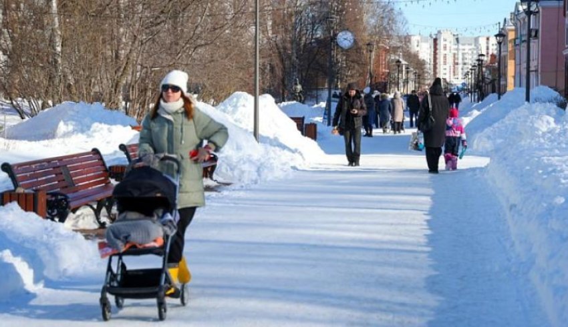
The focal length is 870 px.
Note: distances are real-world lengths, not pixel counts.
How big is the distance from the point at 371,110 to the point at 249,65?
10.7 metres

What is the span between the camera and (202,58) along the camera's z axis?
3647 cm

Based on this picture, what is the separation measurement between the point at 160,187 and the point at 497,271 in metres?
3.14

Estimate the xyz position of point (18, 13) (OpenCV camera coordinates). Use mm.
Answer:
(-8901, -5049, 29062)

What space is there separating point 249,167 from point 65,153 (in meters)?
3.34

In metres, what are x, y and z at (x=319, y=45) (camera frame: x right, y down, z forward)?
(2.64, -8.76, 64.06)

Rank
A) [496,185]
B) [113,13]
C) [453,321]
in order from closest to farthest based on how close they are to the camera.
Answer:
[453,321], [496,185], [113,13]

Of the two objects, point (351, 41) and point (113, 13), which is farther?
point (351, 41)

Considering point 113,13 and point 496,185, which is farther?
point 113,13

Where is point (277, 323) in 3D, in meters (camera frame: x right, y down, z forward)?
(-0.04, 1.07, 5.80)

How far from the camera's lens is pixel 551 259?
639 cm

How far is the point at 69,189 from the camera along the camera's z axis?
405 inches

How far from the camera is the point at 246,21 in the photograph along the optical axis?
3697 cm

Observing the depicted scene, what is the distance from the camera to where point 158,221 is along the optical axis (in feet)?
19.3

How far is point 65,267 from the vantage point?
7527mm

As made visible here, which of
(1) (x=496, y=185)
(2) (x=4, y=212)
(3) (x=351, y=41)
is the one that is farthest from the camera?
(3) (x=351, y=41)

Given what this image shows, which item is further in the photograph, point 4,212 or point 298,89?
point 298,89

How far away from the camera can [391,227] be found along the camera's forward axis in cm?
999

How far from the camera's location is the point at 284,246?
8.68 meters

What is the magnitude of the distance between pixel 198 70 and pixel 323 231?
27536mm

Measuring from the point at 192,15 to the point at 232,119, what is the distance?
1252 cm

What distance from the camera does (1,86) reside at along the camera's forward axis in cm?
2970

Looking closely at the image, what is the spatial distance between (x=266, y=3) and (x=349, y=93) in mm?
25217
